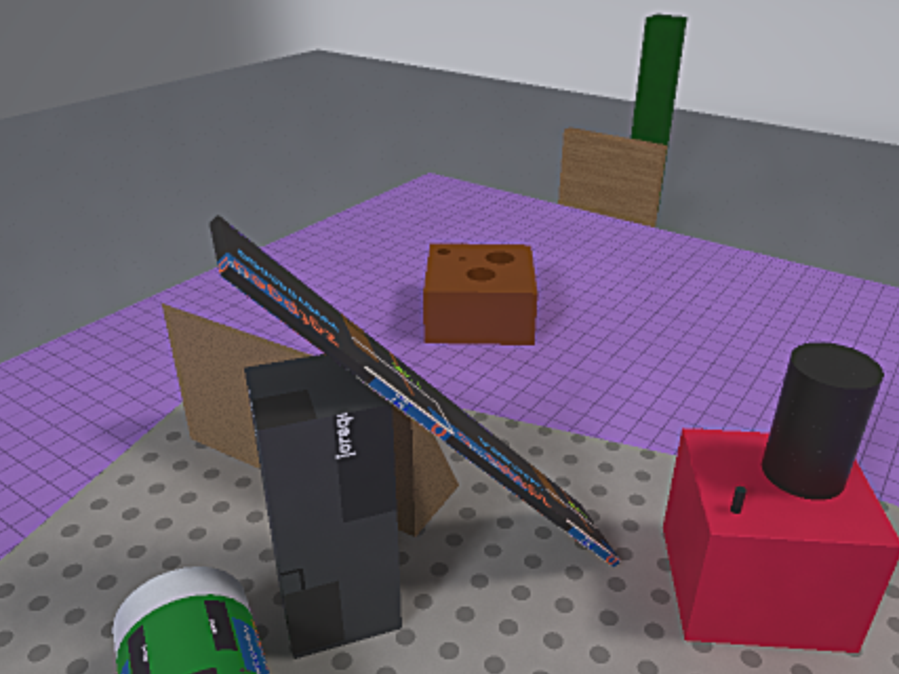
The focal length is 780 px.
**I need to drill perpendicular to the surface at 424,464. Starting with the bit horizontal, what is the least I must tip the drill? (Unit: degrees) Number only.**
0

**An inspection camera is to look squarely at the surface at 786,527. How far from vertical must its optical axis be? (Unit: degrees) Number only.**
1

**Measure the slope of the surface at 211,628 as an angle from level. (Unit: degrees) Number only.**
22

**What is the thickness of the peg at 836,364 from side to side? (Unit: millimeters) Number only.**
34

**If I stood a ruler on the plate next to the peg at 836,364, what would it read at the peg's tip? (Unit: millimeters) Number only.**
55

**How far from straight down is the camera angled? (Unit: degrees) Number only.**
59

